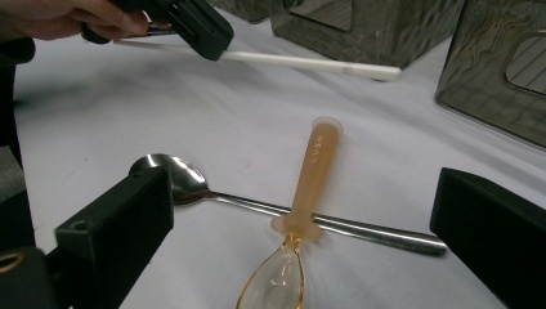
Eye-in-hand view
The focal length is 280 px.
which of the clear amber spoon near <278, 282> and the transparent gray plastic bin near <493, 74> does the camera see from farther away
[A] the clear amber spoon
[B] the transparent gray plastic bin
[B] the transparent gray plastic bin
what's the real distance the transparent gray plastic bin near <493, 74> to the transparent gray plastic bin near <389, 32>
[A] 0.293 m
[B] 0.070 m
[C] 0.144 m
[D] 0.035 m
[B] 0.070 m
